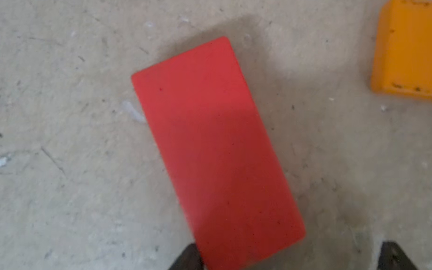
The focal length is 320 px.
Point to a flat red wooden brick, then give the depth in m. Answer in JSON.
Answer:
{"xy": [219, 154], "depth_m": 0.092}

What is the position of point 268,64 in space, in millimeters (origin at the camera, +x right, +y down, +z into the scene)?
(18, -23, 105)

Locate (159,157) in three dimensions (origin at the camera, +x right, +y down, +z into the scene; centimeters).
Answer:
(-1.7, 0.6, 11.3)

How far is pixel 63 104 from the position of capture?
117mm

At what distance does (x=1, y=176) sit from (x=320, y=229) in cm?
10.3

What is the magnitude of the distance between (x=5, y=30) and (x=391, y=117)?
131 millimetres

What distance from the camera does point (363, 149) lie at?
101 mm

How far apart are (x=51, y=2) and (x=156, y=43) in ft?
0.120

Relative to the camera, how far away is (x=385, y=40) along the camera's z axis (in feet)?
0.286

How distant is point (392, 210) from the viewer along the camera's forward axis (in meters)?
0.101

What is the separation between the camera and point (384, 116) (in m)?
0.099

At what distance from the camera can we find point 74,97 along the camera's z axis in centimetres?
11.7

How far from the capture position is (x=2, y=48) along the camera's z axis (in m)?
0.119

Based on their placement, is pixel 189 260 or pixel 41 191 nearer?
pixel 189 260

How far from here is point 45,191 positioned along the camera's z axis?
0.394 feet

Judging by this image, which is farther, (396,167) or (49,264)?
(49,264)

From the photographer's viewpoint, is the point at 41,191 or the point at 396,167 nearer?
the point at 396,167
